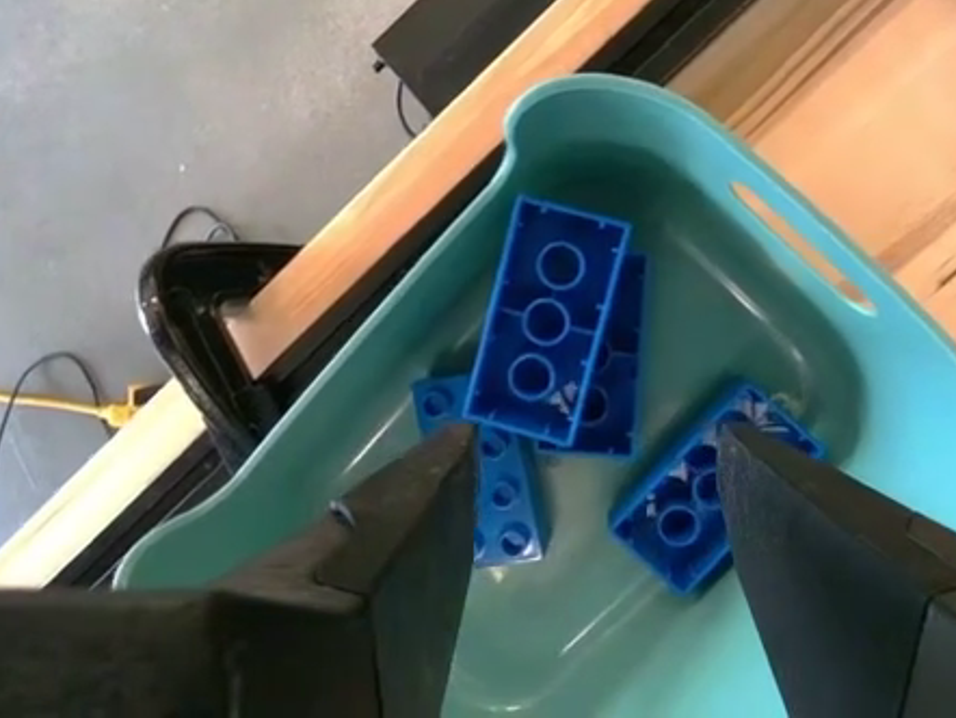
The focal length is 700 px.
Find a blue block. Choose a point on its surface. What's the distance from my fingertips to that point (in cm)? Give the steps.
Where the fingertips would meet: pixel (612, 457), depth ~ 11.0 cm
Blue block: pixel (565, 243), depth ~ 19.1 cm
Forward = object depth - fingertip depth = 19.1 - 11.0 = 8.1 cm
Right of the fingertips ~ -0.5 cm
Down from the fingertips ~ -4.4 cm
Total distance = sqrt(forward**2 + right**2 + down**2) = sqrt(8.1**2 + (-0.5)**2 + (-4.4)**2) = 9.2 cm
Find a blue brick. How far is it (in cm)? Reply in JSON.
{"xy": [511, 524], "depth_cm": 22.7}
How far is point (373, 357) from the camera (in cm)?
21.6
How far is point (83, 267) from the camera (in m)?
1.202
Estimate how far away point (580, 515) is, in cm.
24.4
